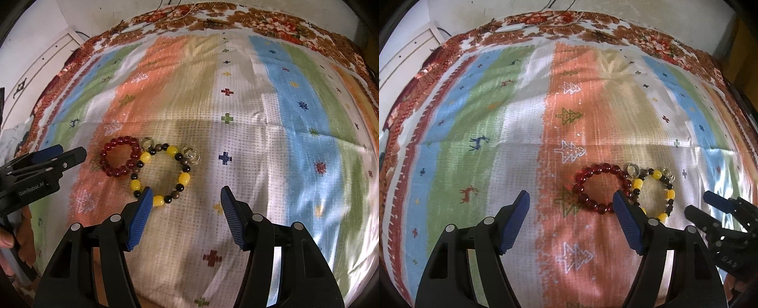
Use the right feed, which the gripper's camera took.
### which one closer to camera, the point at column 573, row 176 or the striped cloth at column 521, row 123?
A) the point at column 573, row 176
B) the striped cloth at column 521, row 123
A

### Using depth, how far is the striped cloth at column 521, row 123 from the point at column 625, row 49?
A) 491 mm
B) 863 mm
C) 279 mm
A

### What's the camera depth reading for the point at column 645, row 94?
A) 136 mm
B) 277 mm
B

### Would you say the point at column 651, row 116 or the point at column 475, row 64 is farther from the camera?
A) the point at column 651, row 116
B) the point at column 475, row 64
B

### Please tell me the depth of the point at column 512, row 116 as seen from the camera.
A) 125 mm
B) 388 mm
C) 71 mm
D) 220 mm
D

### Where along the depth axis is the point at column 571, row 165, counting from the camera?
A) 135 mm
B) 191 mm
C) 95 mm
B

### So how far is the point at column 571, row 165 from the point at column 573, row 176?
16 mm.

